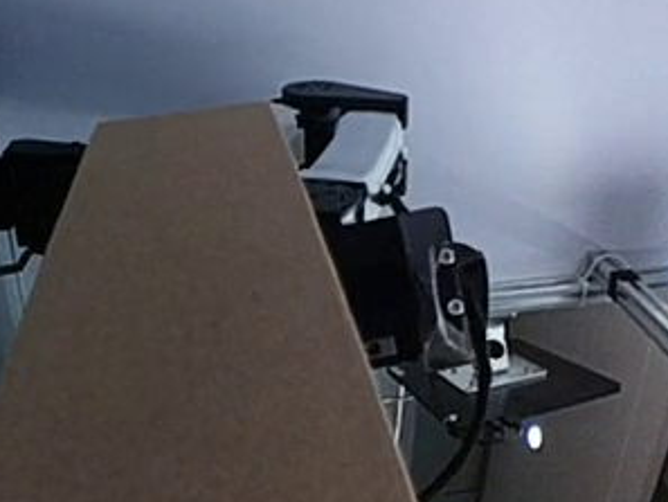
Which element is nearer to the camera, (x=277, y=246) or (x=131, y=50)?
(x=277, y=246)

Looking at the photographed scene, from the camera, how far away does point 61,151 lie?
0.545 metres

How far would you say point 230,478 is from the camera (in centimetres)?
8.0

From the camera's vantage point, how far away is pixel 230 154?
175mm

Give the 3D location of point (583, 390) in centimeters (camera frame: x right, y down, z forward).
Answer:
(29.3, 15.9, 85.7)

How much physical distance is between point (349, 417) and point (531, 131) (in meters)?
0.826

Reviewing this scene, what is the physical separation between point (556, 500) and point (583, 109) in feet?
11.146

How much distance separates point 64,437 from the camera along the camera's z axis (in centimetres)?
8.6

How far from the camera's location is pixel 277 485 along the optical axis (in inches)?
3.13

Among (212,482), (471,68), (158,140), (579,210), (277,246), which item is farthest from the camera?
(579,210)

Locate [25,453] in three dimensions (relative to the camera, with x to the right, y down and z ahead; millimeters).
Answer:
(-35, 24, 83)

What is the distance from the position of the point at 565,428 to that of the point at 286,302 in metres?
3.885

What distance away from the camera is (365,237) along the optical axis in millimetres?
327

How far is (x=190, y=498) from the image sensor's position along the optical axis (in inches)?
3.03

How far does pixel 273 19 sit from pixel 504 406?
510 millimetres

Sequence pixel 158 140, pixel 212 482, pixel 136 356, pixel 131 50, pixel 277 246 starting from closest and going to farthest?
pixel 212 482 < pixel 136 356 < pixel 277 246 < pixel 158 140 < pixel 131 50

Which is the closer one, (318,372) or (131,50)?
(318,372)

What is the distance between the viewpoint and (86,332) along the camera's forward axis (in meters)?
0.107

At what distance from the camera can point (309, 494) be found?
78 millimetres

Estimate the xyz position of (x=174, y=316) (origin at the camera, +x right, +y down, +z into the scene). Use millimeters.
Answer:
(-23, 10, 111)

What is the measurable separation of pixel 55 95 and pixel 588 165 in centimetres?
62.0

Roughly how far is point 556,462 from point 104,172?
399.4 centimetres

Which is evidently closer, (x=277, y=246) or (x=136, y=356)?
(x=136, y=356)
